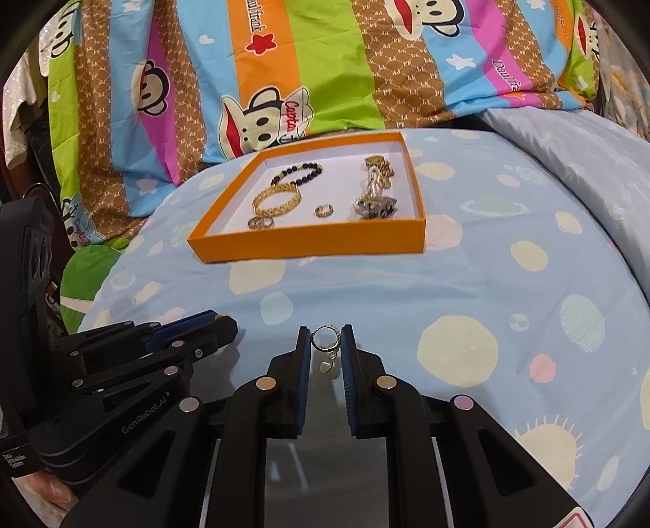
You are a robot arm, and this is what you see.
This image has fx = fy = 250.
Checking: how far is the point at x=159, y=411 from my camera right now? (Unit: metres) 0.069
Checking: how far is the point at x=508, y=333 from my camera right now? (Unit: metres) 0.121
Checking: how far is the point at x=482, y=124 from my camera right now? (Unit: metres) 0.358
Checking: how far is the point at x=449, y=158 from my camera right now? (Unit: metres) 0.279
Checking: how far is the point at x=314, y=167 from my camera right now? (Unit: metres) 0.321
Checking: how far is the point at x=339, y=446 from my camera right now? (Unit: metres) 0.107
